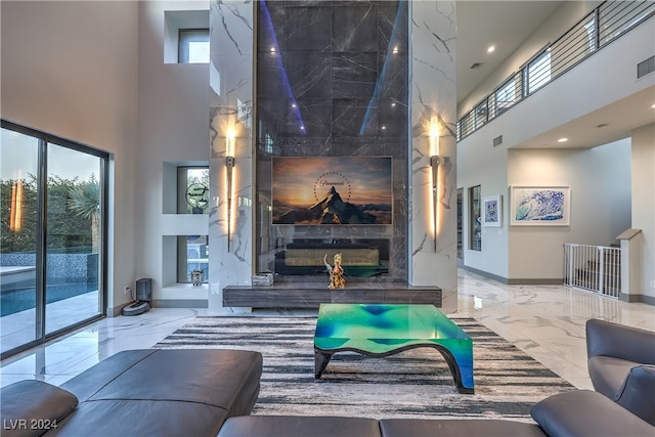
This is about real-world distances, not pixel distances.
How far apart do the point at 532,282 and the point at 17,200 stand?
8.48 meters

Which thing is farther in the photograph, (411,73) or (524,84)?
(524,84)

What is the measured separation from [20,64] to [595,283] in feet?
30.4

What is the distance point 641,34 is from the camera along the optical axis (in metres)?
3.76

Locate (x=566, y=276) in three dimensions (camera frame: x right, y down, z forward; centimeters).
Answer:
(510, 124, 641)

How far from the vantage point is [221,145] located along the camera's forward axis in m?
4.43

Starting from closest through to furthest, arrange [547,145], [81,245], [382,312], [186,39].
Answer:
[382,312] → [81,245] → [186,39] → [547,145]

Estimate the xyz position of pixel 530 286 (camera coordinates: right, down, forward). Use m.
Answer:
(4.30, 1.43, 6.37)

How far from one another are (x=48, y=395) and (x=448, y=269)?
14.1 feet

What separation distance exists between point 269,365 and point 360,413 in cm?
103

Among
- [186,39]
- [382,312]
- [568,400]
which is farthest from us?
[186,39]

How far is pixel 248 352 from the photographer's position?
6.58ft

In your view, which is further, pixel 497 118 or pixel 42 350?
pixel 497 118

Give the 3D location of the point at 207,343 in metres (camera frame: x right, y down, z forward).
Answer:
(-1.31, 1.36, 3.29)

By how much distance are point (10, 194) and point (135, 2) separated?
139 inches

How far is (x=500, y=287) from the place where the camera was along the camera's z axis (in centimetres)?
626

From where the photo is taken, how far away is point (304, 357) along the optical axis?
2.88 m

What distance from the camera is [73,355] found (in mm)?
3021

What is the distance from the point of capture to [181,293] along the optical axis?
15.5 feet

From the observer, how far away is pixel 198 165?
4.99 meters

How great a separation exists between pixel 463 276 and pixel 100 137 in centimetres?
772

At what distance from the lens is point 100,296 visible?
4277 millimetres

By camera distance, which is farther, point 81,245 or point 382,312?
point 81,245
